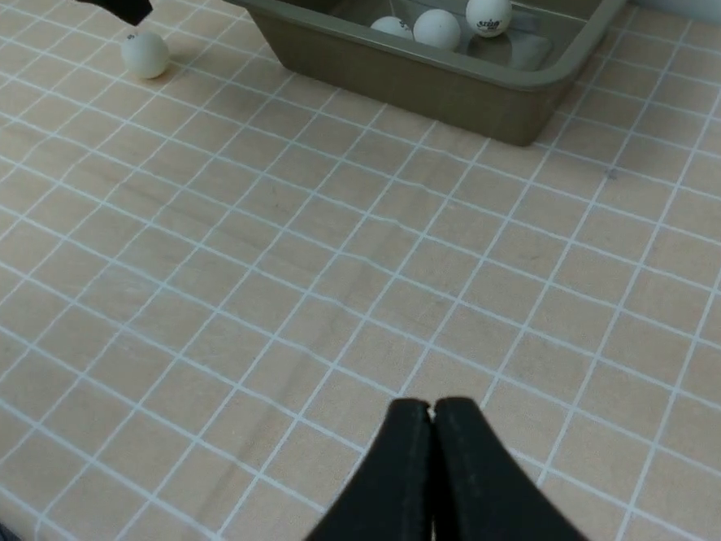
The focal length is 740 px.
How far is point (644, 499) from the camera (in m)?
0.399
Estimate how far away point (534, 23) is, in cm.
65.9
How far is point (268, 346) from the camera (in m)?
0.479
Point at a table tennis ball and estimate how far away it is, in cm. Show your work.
Position in the image: (436, 29)
Opposite edges: (415, 22), (460, 33)
Apparent size = sqrt((460 - 415)^2 + (33 - 22)^2) = 46 px
Real size ≈ 3.9 cm
Distance = focal length * real size / apparent size = 740 * 3.9 / 46 = 62.7 cm
